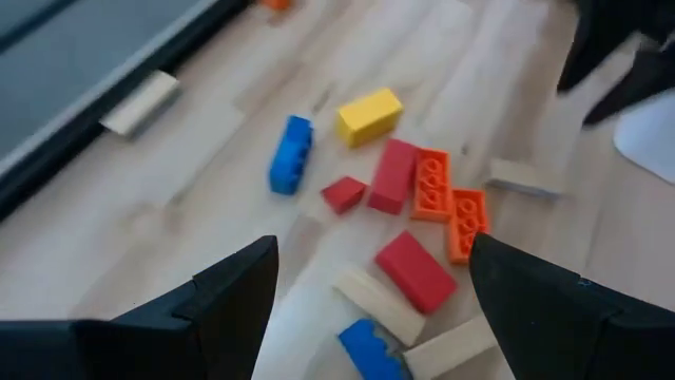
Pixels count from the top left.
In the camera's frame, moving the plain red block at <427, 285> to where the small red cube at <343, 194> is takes 2.6in left, 2.8in up and 1.6in forward.
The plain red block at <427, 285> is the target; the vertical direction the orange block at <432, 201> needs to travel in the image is down.
